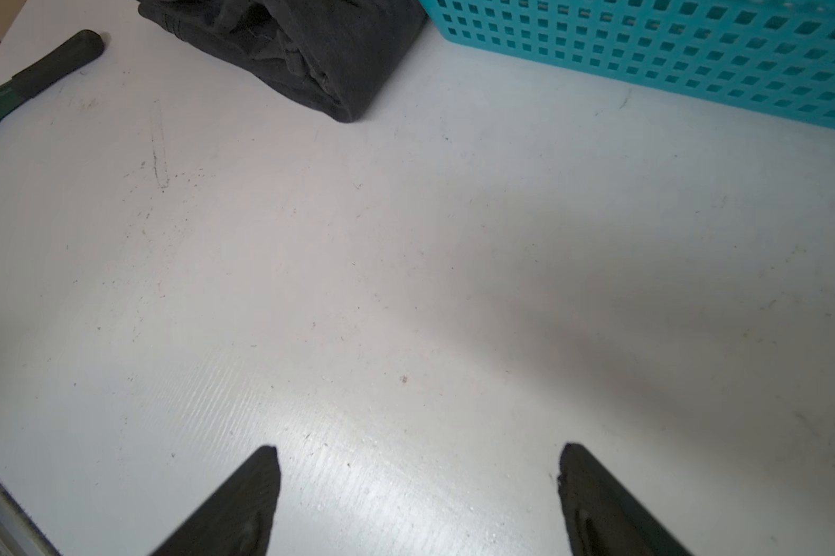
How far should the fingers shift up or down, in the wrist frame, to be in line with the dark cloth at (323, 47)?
up: 10.2 cm
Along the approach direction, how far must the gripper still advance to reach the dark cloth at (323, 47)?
20.3 cm
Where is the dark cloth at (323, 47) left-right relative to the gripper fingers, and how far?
left: 5.6 cm
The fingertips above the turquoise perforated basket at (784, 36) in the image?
no
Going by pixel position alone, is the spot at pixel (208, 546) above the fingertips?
no
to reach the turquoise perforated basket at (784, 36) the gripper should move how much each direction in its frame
right: 15.8 cm, then up: 10.1 cm, then forward: 11.0 cm
